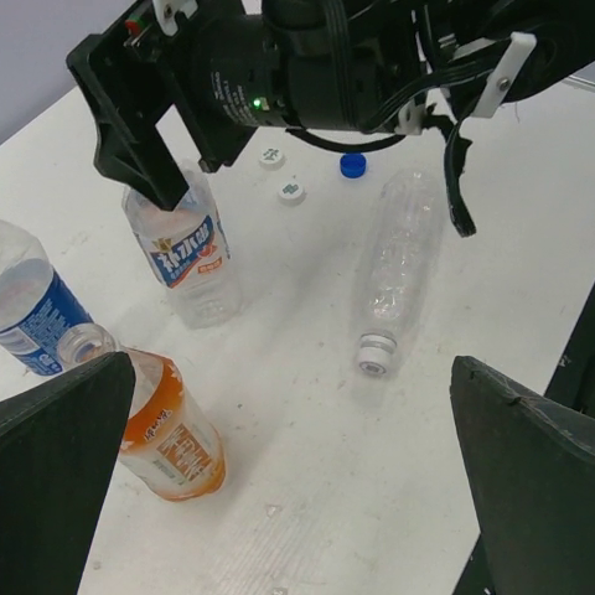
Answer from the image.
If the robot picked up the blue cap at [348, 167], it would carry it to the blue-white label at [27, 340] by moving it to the left in the frame.
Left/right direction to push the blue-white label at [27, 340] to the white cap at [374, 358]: right.
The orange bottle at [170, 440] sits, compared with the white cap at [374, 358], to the left in the photo.
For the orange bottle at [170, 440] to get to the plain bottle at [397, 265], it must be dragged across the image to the right.
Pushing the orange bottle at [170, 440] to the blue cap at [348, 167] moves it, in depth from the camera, farther
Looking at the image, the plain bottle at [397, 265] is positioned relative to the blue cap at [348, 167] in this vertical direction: down.
